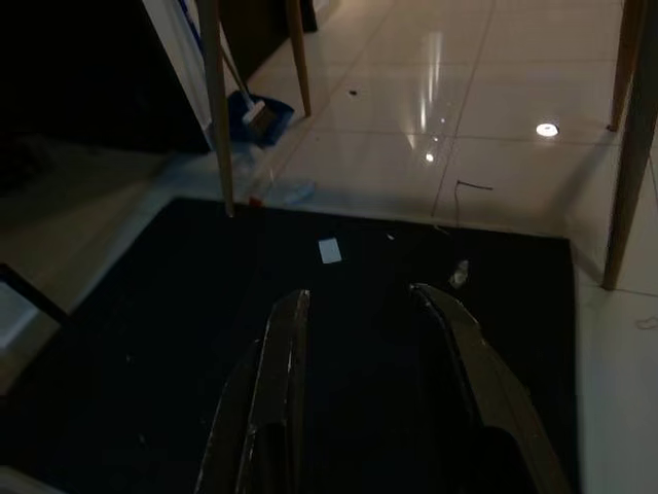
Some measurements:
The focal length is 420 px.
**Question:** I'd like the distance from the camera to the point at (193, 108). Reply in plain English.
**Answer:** Maybe 151.1 centimeters.

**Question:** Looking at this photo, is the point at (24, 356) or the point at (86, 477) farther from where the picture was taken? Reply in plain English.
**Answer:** The point at (24, 356) lies farther out.

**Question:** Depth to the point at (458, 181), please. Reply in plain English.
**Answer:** The depth is 124.2 centimeters.

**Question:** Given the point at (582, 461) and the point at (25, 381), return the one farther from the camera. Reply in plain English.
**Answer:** The point at (25, 381) is farther.

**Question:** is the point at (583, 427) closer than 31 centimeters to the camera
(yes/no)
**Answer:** no

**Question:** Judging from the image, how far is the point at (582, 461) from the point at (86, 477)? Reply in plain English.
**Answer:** Best guess: 96.6 centimeters.

